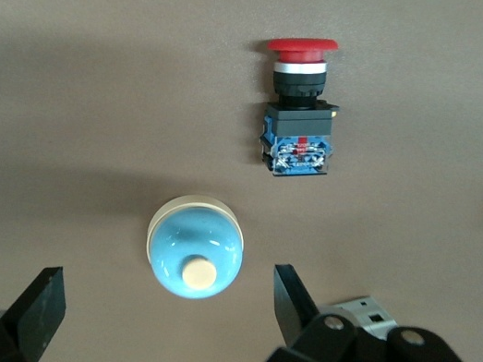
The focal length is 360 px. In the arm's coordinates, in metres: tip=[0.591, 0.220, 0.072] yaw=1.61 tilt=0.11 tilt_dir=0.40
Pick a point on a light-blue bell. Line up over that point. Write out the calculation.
Light-blue bell: pixel (195, 241)
Going straight down, the gripper lands at: (169, 218)
Error right in the image ≈ 0.016 m
Error up in the image ≈ -0.010 m
Image right, in the arm's axes = (cos(yaw), sin(yaw)) = (cos(1.61), sin(1.61)) = (-0.039, 0.999)
Image up, in the arm's axes = (-sin(yaw), cos(yaw)) = (-0.999, -0.039)
Move = error right × image right + error up × image up = 0.016 × (-0.039, 0.999) + (-0.010) × (-0.999, -0.039) = (0.009, 0.016) m
New position = tip + move = (0.591, 0.220) + (0.009, 0.016) = (0.600, 0.236) m
Distance to move = √(0.009² + 0.016²) = 0.018 m
Lined up to begin with (within 0.02 m)? 0.018 < 0.02, so yes
